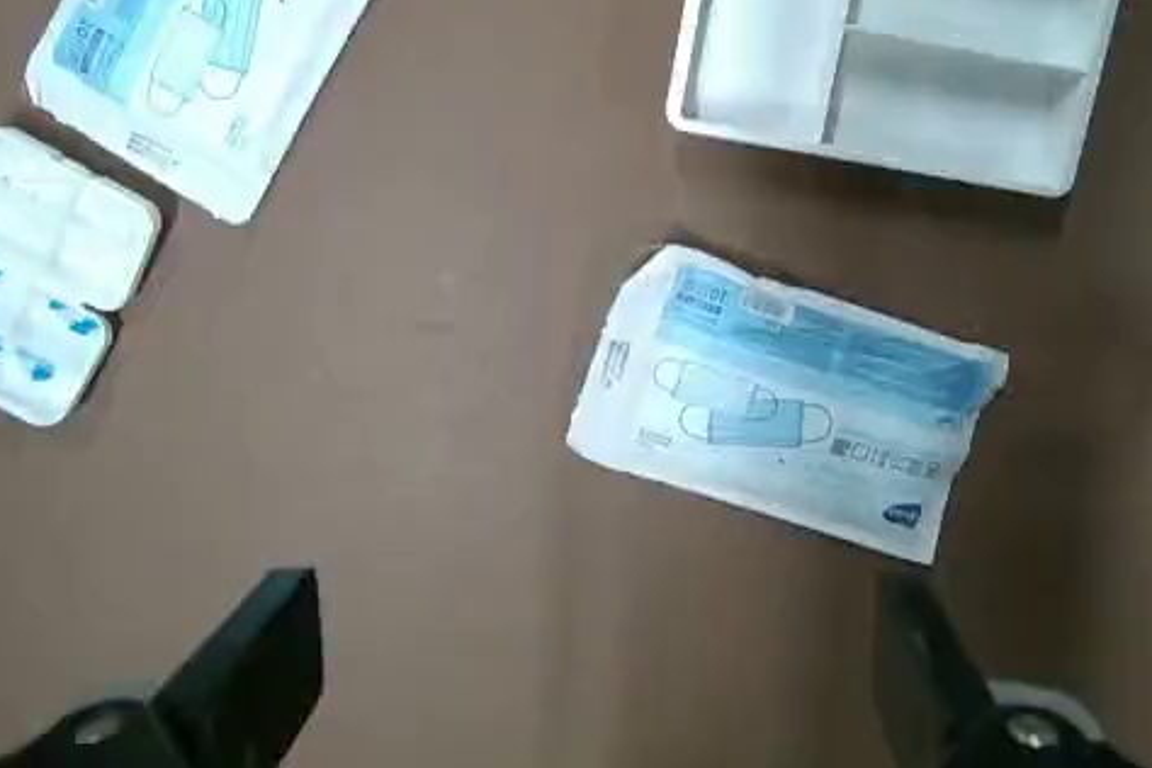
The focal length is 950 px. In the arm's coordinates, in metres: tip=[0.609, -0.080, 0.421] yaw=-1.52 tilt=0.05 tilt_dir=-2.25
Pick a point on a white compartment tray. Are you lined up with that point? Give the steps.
White compartment tray: at (861, 25)
Where the gripper would land: (627, 255)
Gap right in the picture ≈ 0.134 m
Gap up in the picture ≈ 0.133 m
Picture right, in the arm's axes = (cos(yaw), sin(yaw)) = (cos(-1.52), sin(-1.52)) = (0.051, -0.999)
Picture up, in the arm's axes = (-sin(yaw), cos(yaw)) = (0.999, 0.051)
Move = gap right × picture right + gap up × picture up = 0.134 × (0.051, -0.999) + 0.133 × (0.999, 0.051) = (0.140, -0.127) m
Goal = tip + move = (0.609, -0.080) + (0.140, -0.127) = (0.749, -0.207) m
Length of the move = √(0.140² + (-0.127)²) = 0.189 m
Lined up (within 0.02 m)? 0.189 ≥ 0.02, so no
